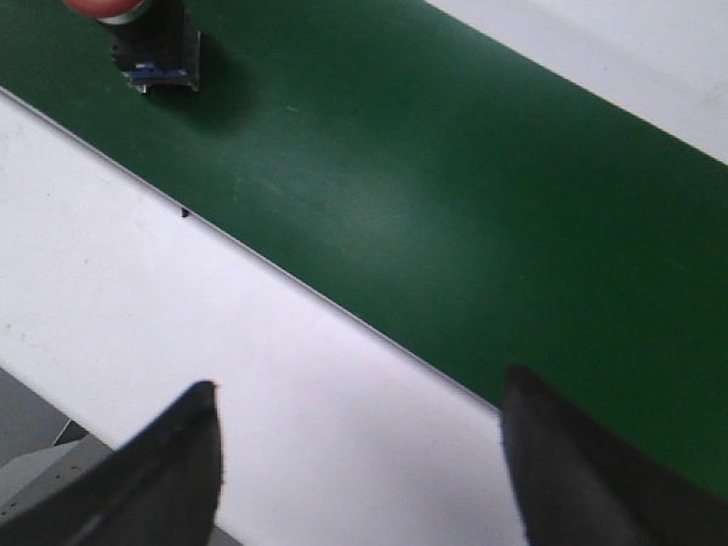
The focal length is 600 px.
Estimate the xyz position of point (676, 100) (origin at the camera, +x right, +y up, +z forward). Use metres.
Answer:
(0.182, 0.101, 0.352)

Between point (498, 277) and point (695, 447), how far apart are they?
0.351ft

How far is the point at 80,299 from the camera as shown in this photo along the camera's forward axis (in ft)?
1.141

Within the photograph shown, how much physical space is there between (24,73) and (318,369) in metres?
0.213

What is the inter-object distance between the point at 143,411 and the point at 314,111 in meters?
0.192

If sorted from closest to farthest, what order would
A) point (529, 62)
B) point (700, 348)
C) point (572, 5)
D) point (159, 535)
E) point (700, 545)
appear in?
point (700, 545) < point (159, 535) < point (700, 348) < point (529, 62) < point (572, 5)

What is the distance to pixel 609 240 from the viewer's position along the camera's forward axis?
0.271 metres

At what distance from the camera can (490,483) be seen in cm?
32.4

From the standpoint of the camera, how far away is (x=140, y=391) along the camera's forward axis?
34.0 cm

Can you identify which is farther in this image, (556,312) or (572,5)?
(572,5)

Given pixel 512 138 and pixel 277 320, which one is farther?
pixel 277 320

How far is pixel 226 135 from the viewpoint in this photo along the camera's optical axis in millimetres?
286

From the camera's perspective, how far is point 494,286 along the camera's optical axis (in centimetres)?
27.0

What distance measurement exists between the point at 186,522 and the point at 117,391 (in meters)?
0.270

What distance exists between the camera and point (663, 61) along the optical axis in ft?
1.172

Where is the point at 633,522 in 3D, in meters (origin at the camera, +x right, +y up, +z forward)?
(0.030, -0.028, 0.068)

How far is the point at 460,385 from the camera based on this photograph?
265 mm

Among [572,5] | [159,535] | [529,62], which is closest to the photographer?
[159,535]

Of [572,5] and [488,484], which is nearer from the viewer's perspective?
[488,484]

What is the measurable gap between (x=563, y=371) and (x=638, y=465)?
19.0cm

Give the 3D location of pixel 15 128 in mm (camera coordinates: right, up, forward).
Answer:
(-214, 89, 365)

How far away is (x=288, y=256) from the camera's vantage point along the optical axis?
27.6 cm
